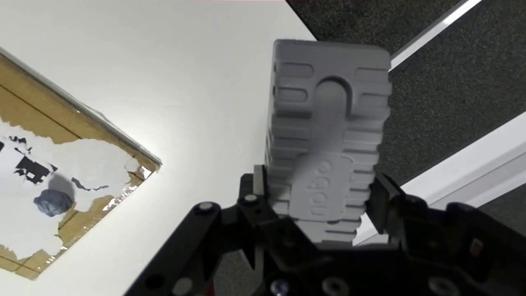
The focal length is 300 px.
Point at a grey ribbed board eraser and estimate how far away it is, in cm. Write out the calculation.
Position in the image: (329, 110)
Edges: (318, 242), (334, 43)
Apparent size = sqrt((334 - 318)**2 + (242 - 43)**2) = 200 px
Physical size ~ 10.1 cm
Depth = focal length * physical size / apparent size = 300 * 10.1 / 200 = 15.2 cm
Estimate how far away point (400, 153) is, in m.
1.148
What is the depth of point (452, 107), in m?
1.049
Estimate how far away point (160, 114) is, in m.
0.267
